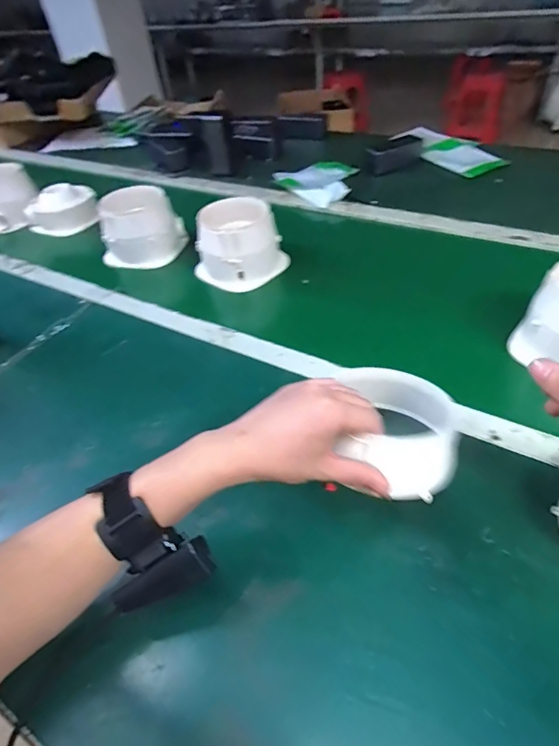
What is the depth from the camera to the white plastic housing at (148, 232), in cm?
77.9
